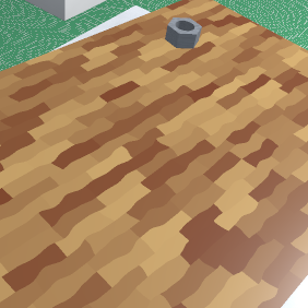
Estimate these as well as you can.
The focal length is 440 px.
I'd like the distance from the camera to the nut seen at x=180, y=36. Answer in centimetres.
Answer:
approx. 36.5 centimetres
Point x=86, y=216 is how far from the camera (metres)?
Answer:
approx. 0.238 metres
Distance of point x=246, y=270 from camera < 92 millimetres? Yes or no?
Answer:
no
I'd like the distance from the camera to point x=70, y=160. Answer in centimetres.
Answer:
approx. 26.6 centimetres
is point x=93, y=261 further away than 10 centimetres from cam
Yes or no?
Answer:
yes
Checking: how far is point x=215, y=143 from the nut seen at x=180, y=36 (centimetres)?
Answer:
approx. 11.4 centimetres
